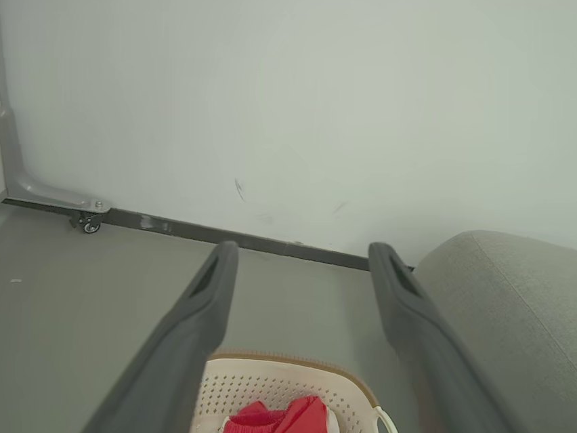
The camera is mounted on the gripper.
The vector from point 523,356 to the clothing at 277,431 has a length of 14.6 in.
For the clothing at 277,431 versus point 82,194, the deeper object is point 82,194.
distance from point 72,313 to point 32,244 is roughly 8.4 in
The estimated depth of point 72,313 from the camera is 24.8 in.
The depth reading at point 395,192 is 33.8 in.
